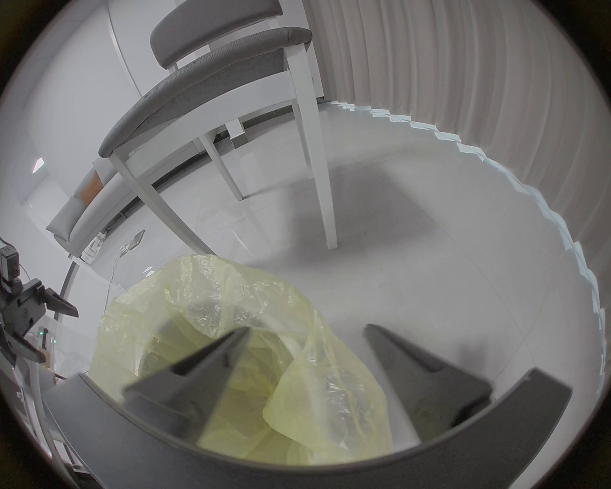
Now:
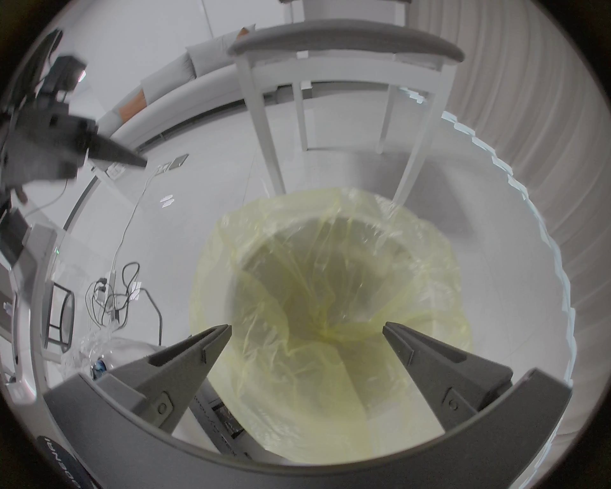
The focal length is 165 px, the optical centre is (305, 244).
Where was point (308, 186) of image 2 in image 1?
[245, 238]
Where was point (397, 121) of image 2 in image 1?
[330, 137]
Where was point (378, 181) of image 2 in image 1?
[314, 209]
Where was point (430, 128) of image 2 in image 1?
[313, 138]
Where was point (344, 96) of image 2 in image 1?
[278, 130]
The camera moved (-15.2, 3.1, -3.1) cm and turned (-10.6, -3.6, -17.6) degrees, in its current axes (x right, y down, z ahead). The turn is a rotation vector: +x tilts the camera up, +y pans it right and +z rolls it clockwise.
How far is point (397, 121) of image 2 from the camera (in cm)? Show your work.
In image 1: (330, 137)
Lens distortion: too large to triangulate
Depth by eye: about 80.7 cm
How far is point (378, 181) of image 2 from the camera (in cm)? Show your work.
In image 1: (314, 209)
Lens distortion: too large to triangulate
Depth by eye: about 54.6 cm
